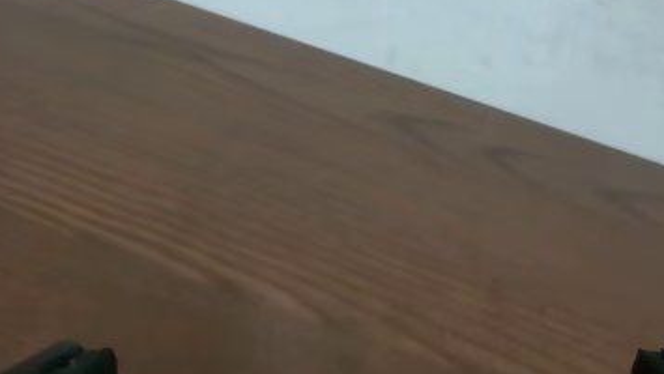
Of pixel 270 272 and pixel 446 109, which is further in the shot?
pixel 446 109

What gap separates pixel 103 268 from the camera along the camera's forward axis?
32.3 cm

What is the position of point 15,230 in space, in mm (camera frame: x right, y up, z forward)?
(-164, -23, 329)

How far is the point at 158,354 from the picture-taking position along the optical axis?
11.35 inches

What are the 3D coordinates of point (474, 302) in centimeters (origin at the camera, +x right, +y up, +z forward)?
(8.7, -7.0, 36.6)

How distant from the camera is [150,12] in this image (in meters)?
0.59

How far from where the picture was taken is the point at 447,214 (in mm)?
435

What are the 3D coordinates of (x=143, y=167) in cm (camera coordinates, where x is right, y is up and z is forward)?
(-12.0, 1.3, 39.8)

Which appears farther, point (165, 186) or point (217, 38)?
point (217, 38)

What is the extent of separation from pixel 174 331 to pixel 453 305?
6.24 inches

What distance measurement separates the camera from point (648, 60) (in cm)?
55.0

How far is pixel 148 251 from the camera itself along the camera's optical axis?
13.36 inches

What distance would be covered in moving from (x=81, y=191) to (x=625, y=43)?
0.48 metres

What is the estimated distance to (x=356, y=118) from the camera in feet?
1.70

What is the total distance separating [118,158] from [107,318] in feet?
0.43

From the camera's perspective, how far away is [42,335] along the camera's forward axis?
28.4 centimetres

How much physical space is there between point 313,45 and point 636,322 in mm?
397

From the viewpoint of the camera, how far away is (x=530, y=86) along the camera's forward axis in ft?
1.94

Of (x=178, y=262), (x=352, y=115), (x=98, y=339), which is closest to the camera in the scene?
(x=98, y=339)

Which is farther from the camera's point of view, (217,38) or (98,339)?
(217,38)

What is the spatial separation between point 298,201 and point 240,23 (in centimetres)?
28.7

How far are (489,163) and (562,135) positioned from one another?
132 millimetres

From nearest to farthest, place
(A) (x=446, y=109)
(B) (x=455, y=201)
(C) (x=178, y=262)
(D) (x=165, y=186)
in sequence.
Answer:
(C) (x=178, y=262), (D) (x=165, y=186), (B) (x=455, y=201), (A) (x=446, y=109)
